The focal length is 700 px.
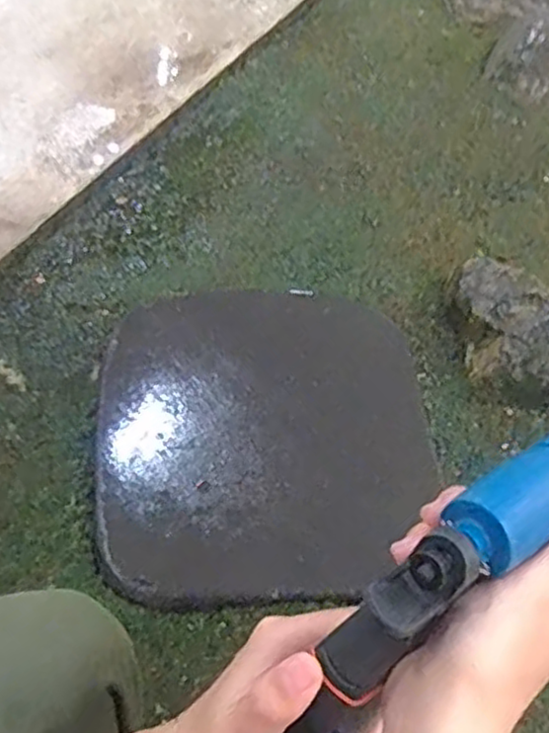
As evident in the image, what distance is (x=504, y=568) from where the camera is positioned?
0.235m

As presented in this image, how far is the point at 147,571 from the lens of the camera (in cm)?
80.3

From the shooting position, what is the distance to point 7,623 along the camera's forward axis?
0.378 meters

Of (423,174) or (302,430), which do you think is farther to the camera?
(423,174)

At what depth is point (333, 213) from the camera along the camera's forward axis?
1.190 meters

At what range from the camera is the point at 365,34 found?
153.1 centimetres

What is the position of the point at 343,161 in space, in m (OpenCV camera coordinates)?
(0.123, -0.364, 1.280)

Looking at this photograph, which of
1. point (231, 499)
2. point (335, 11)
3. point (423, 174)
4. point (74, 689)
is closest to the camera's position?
point (74, 689)

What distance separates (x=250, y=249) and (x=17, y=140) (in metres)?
0.469

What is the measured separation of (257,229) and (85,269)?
0.932ft

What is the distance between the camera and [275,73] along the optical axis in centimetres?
142.2

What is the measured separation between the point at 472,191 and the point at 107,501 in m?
0.793

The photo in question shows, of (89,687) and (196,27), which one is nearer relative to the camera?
(89,687)

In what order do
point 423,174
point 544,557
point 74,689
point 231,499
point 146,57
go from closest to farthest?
point 544,557 < point 74,689 < point 231,499 < point 423,174 < point 146,57

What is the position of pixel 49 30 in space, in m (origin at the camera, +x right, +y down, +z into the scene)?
(-0.444, -0.662, 1.433)

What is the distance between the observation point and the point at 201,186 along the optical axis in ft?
4.072

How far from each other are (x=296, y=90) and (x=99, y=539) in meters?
0.969

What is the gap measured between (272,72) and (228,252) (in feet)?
1.601

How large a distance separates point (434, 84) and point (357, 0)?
337mm

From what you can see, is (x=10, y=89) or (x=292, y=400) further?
(x=10, y=89)

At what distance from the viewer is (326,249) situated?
1.138m

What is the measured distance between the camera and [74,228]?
1157 millimetres

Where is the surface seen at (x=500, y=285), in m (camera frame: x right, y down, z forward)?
(0.319, -0.112, 1.002)
